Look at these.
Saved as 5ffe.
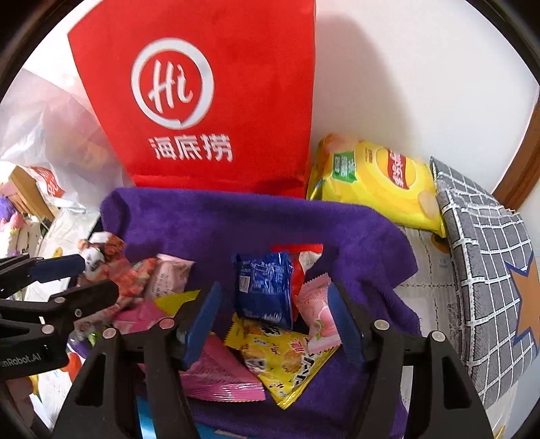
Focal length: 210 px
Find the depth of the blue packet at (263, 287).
about 138 mm

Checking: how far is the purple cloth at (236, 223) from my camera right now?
about 222 mm

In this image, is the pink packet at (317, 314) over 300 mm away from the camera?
no

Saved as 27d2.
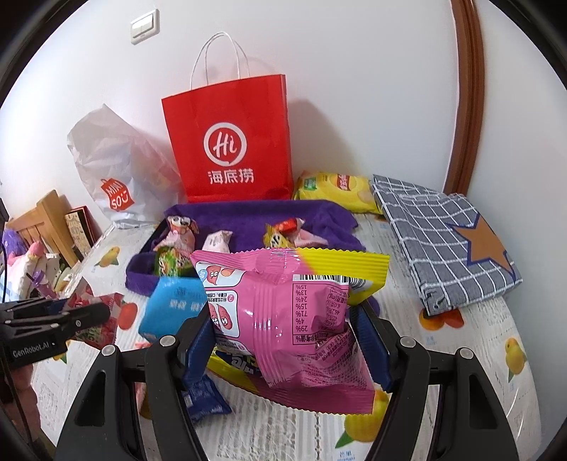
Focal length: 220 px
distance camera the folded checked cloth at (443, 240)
about 330 mm

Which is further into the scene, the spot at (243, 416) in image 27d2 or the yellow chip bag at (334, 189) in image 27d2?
the yellow chip bag at (334, 189) in image 27d2

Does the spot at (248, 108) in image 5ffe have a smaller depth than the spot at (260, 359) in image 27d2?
no

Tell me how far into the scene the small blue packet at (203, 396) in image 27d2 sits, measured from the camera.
about 171 mm

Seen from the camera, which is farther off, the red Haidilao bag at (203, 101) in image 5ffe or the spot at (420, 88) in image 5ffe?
the spot at (420, 88) in image 5ffe

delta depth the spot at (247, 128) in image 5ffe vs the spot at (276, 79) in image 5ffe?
about 36 mm

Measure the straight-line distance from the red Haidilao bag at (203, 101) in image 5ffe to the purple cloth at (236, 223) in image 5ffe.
about 129 mm

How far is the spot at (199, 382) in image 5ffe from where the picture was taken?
about 106 mm

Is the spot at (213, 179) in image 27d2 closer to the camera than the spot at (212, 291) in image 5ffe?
no

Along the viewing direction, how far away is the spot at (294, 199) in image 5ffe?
about 202 mm

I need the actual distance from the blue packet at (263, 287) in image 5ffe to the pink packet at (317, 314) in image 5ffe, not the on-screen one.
about 42 mm

